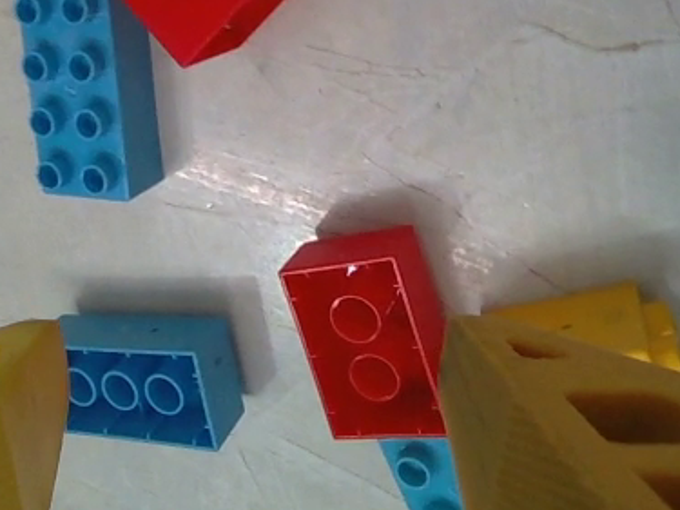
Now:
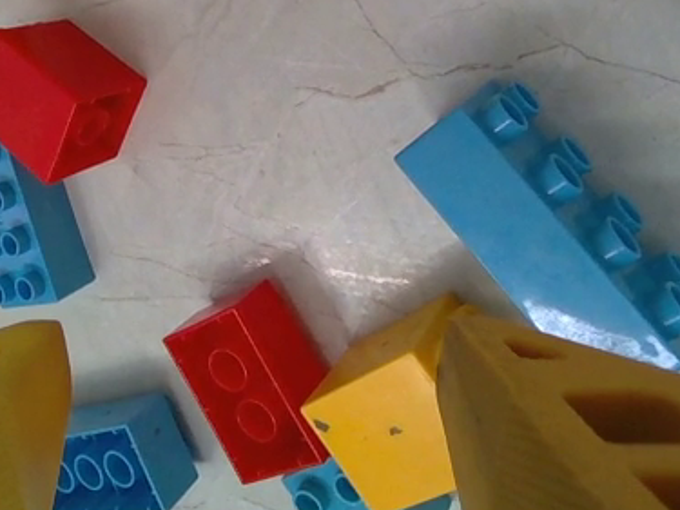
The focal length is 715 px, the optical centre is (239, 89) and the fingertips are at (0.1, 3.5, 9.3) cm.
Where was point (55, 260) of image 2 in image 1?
[135, 152]
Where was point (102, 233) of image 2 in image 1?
[190, 130]
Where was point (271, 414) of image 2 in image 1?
[397, 375]
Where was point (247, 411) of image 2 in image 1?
[365, 365]
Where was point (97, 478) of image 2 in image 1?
[130, 398]
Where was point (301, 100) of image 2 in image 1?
[523, 37]
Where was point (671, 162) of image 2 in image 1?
out of view
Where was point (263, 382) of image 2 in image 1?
[399, 339]
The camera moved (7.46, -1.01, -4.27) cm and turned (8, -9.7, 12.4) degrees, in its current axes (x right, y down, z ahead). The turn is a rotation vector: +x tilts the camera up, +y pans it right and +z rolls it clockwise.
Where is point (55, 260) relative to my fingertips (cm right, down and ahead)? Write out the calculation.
Match in image 1: (135, 152)
Lens distortion: small
Without the rotation = (135, 152) rotated by (-8, 9.7, -12.4) degrees = (282, 261)
Disparity in x = 282 − 55 = 227 px
Pixels from centre = 282 − 239 = 43 px
Depth = (focal length × move right − pixels from centre × move ahead) / disparity = (715 × 7.46 − 43 × (-4.27)) / 227 = (5333.9 − (-183.61)) / 227 = 5517.51 / 227 = 24.3 cm
Right of the camera = (x − centre x) × depth / focal length = (55 − 239) × 24.3 / 715 = -6.3 cm
Down from the camera = (y − centre y) × depth / focal length = (260 − 89) × 24.3 / 715 = 5.8 cm
Offset = (right, down, depth) − fingertips = (-6.3, 5.8, 24.3) − (0.1, 3.5, 9.3) = (-6.4, 2.3, 15.0) cm
Between the fingers? no
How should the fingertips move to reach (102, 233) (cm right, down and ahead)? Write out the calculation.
Match in image 1: (190, 130)
Lens distortion: small
Without the rotation = (190, 130) rotated by (-8, 9.7, -12.4) degrees = (332, 228)
Disparity in x = 332 − 102 = 230 px
Pixels from centre = 332 − 239 = 93 px
Depth = (focal length × move right − pixels from centre × move ahead) / disparity = (715 × 7.46 − 93 × (-4.27)) / 230 = (5333.9 − (-397.11)) / 230 = 5731.01 / 230 = 24.9 cm
Right of the camera = (x − centre x) × depth / focal length = (102 − 239) × 24.9 / 715 = -4.8 cm
Down from the camera = (y − centre y) × depth / focal length = (233 − 89) × 24.9 / 715 = 5.0 cm
Offset = (right, down, depth) − fingertips = (-4.8, 5.0, 24.9) − (0.1, 3.5, 9.3) = (-4.9, 1.5, 15.6) cm
Between the fingers? no
